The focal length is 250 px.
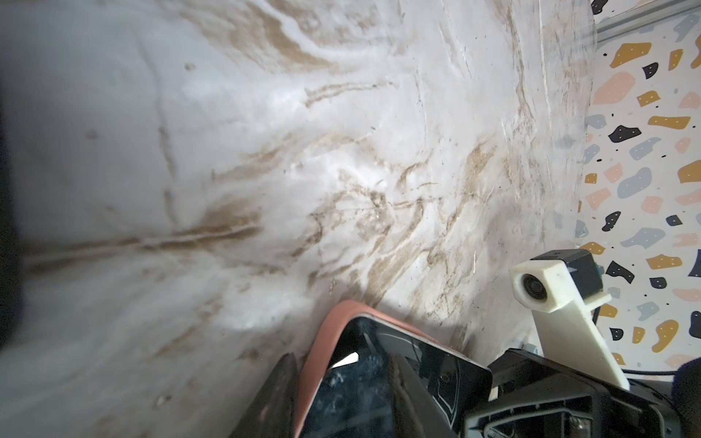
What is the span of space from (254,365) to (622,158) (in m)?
0.75

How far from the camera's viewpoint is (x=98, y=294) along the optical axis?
0.06 metres

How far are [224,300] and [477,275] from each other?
0.645 ft

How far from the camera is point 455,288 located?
0.18 m

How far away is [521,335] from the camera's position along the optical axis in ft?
1.02

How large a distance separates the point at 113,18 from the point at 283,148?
0.05 metres

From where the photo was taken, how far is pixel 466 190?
181mm

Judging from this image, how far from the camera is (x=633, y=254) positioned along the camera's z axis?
1.633 feet

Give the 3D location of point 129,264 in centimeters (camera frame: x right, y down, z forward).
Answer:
(-5.6, 0.8, 6.4)

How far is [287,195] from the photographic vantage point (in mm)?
90

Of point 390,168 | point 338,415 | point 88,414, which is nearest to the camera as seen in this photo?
point 88,414

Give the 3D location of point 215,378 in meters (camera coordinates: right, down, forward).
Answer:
(-0.042, 0.045, 0.080)

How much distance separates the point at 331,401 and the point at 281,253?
0.06 metres

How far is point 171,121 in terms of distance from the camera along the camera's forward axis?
0.220 feet

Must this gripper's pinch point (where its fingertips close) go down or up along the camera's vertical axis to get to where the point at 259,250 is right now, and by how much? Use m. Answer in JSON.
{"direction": "up", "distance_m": 0.044}

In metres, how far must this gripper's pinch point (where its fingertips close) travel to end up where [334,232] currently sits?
0.05

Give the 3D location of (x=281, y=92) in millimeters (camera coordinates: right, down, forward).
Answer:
(-22, -45, 86)

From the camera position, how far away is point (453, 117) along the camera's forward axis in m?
0.16

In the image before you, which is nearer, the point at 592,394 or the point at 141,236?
the point at 141,236

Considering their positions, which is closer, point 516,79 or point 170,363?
point 170,363

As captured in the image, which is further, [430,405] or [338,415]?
[338,415]

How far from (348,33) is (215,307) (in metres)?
0.11

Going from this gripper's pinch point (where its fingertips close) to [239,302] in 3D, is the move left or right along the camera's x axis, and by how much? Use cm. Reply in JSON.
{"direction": "left", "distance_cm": 3.5}

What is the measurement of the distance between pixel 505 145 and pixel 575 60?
0.31 meters

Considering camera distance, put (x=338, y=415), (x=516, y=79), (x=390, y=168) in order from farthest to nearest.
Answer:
1. (x=516, y=79)
2. (x=390, y=168)
3. (x=338, y=415)

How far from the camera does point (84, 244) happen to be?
2.30 inches

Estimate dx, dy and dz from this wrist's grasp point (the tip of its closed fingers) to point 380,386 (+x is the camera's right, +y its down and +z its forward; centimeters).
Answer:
(1.6, 1.5, 1.8)
